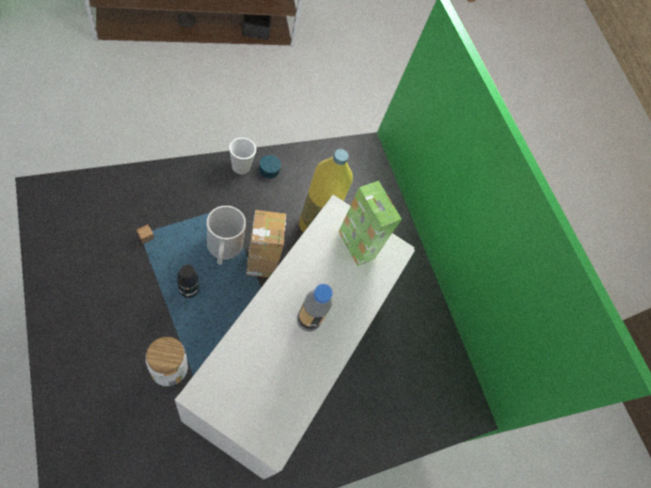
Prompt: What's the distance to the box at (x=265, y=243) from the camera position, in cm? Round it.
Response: 112

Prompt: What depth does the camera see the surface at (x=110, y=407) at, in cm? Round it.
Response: 109

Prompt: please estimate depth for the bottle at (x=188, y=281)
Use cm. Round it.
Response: 115

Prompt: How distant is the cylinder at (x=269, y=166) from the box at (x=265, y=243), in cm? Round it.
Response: 34

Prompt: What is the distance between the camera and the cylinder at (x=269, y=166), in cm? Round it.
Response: 139

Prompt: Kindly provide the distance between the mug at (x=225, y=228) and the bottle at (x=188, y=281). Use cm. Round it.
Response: 21

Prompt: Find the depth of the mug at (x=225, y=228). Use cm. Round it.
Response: 132

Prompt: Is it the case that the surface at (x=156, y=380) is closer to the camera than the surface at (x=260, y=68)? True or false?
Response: True

